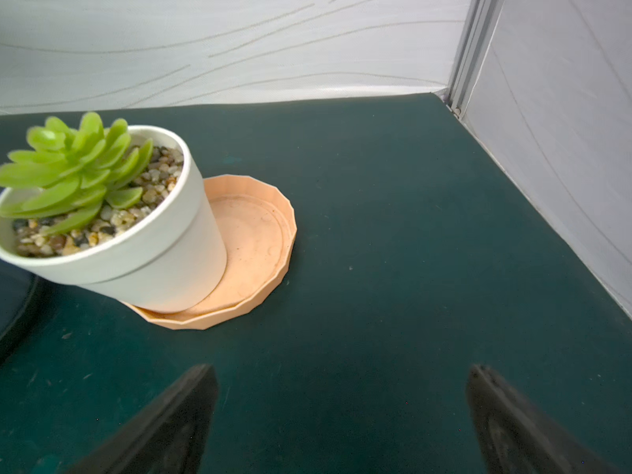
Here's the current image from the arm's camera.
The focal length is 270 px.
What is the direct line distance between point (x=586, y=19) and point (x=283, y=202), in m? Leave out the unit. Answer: 0.338
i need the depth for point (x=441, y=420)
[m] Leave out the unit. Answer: 0.156
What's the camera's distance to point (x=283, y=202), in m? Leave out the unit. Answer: 0.241
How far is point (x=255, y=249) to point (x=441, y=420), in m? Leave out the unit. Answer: 0.172
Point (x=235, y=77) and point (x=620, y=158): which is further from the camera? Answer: point (x=235, y=77)
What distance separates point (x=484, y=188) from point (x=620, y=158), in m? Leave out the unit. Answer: 0.112
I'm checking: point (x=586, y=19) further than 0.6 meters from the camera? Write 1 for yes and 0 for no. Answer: 0
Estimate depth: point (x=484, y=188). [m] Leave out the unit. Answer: 0.280
